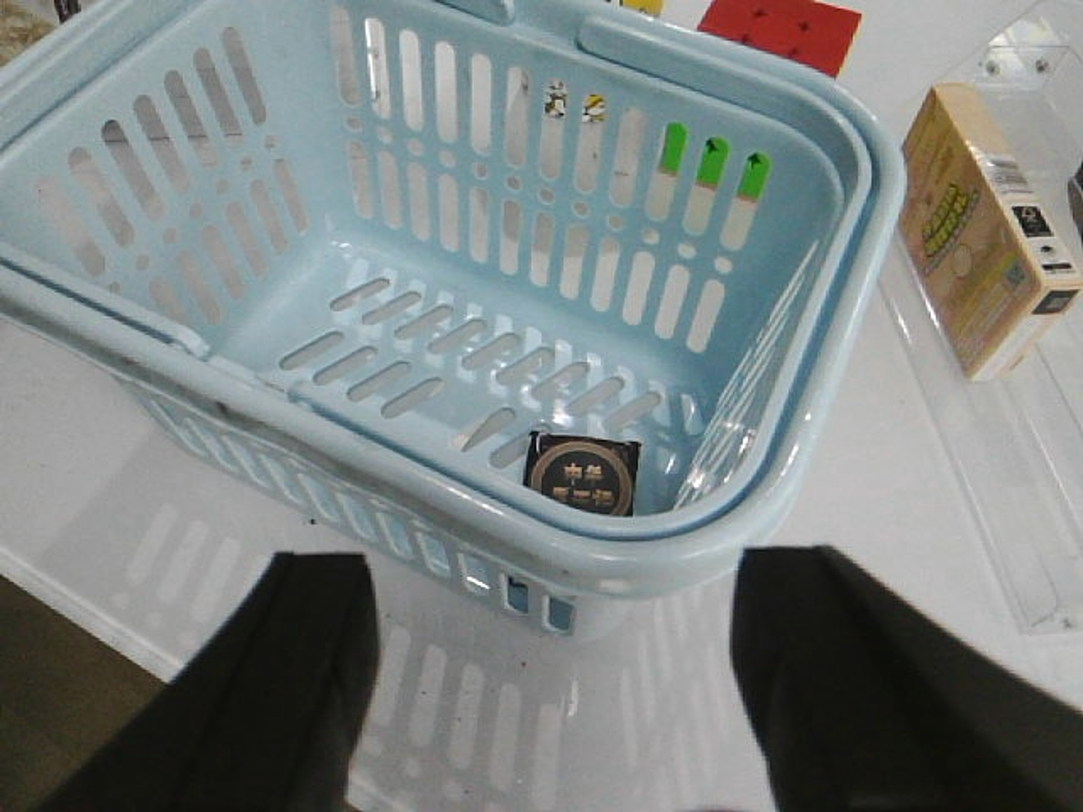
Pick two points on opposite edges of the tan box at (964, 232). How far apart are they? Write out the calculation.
Actual span ≈ 8.3 cm
Edges: (912, 260), (1035, 195)
Apparent span = √((1035 − 912)² + (260 − 195)²) = 139 px
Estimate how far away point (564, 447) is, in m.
0.404
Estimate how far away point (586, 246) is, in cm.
43.1
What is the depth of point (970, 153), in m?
0.458
